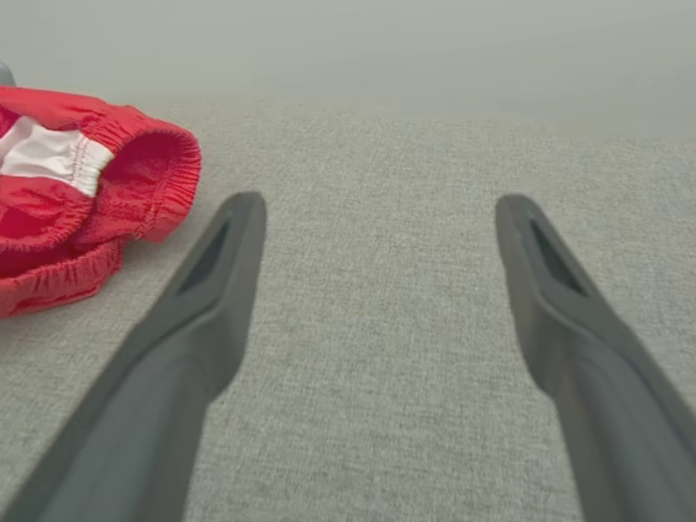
Prompt: For my depth test, please say which of the spot at 66,267 and the spot at 244,119 is the farther object. Reply in plain English.
Response: The spot at 244,119 is the more distant one.

Prompt: Given 20 cm, is the spot at 344,147 nearer the camera than that? (Y/N)
Response: N

Prompt: Determine whether the spot at 570,381 is positioned farther from the camera than the spot at 305,409. (Y/N)
Response: N

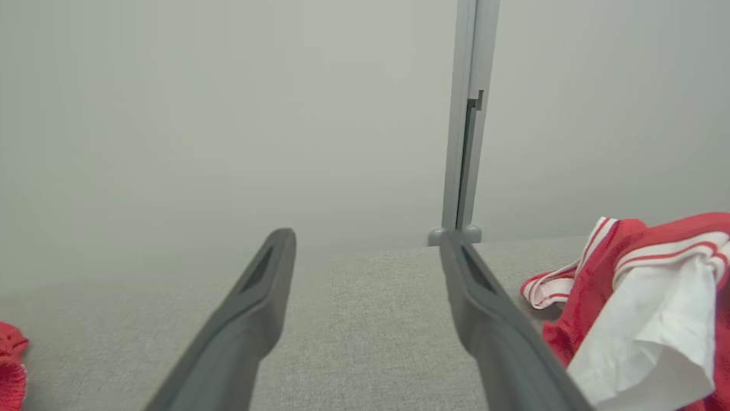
Prompt: For my depth test, please say which of the spot at 596,305 and the spot at 455,39 is the farther object. Reply in plain English.
Response: The spot at 455,39 is the more distant one.

Prompt: Given 100 cm, is the spot at 599,180 nearer the camera than that? (Y/N)
Response: Y

Prompt: Determine whether the spot at 472,129 is positioned farther from the camera than the spot at 584,348. (Y/N)
Response: Y

